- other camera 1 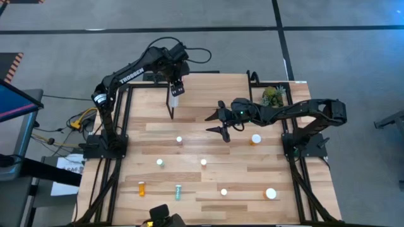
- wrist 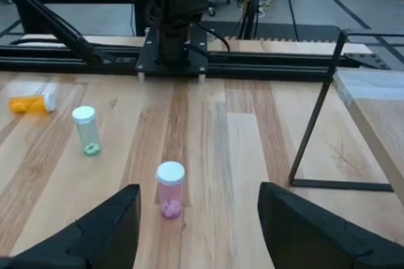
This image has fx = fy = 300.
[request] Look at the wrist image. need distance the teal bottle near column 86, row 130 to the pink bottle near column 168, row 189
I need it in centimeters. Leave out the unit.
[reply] 14.3
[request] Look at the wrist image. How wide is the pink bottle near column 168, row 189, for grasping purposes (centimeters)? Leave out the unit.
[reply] 2.4
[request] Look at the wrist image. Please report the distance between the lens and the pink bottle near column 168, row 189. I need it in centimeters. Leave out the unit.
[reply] 28.8
